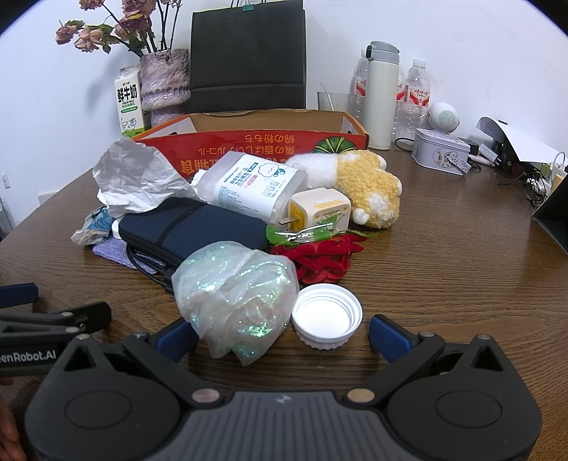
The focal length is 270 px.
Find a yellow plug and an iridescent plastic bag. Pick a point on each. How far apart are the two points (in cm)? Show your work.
Yellow plug: pixel (320, 209), depth ≈ 19.2 cm
Iridescent plastic bag: pixel (234, 298), depth ≈ 9.8 cm
Offset in the image plane ≈ 6.7 cm
Depth offset = 19.2 − 9.8 = 9.4 cm
Total distance = √(offset in the image plane² + depth offset²) = √(6.7² + 9.4²) = 11.5 cm
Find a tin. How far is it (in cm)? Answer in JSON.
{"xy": [440, 151], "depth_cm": 39.0}
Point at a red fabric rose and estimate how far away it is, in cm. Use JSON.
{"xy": [320, 259], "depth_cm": 15.9}
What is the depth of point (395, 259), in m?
0.208
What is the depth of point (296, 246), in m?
0.161
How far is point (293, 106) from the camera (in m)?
0.477
